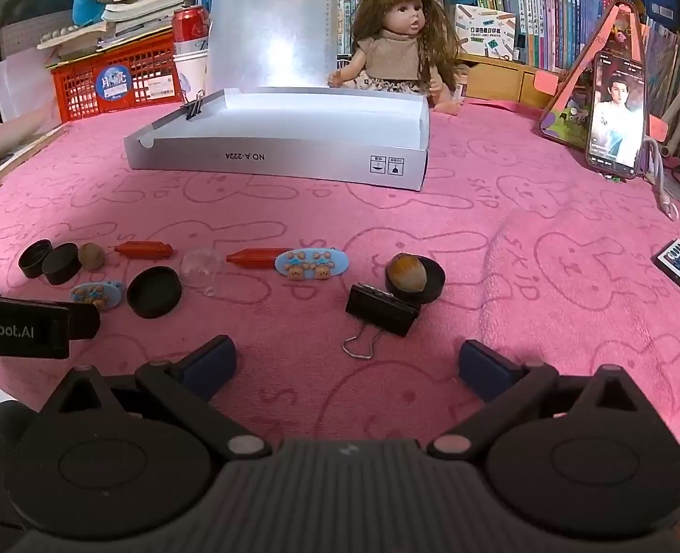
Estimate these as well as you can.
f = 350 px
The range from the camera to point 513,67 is 509 millimetres.
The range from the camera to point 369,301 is 169 millimetres.
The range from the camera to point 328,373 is 153 millimetres.
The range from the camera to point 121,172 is 315 millimetres.
